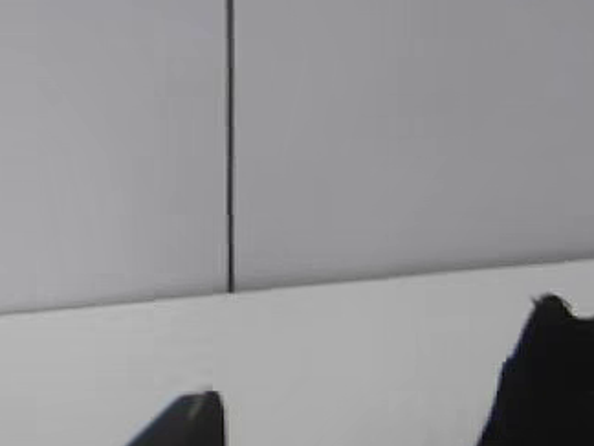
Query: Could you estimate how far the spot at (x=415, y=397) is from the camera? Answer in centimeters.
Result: Around 55.9 centimeters
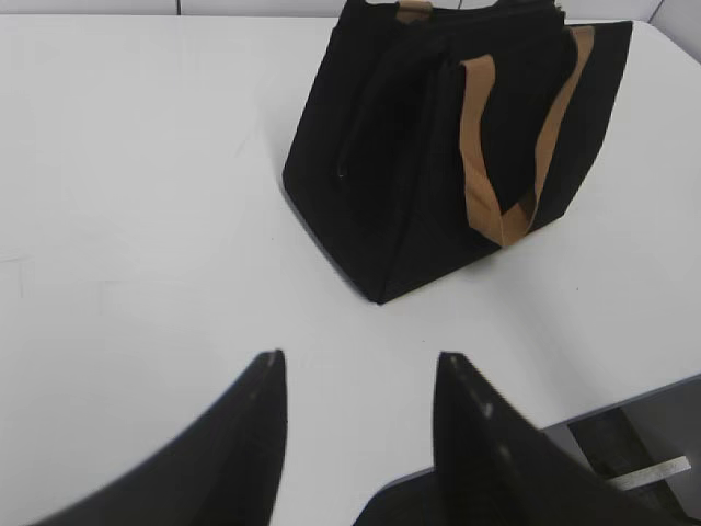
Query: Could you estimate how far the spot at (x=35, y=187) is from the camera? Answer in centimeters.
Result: Around 45.9 centimeters
